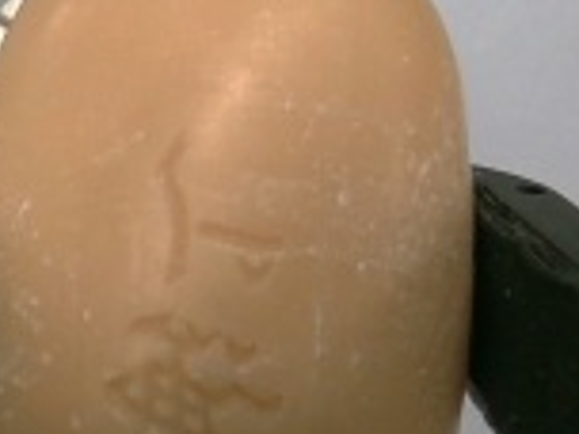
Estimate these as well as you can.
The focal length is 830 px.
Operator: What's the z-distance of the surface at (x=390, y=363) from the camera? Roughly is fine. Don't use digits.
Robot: Eighty-three millimetres.
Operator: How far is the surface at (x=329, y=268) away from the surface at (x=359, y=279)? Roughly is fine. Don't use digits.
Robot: Three millimetres.
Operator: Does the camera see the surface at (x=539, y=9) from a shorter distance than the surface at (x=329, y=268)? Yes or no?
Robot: No.
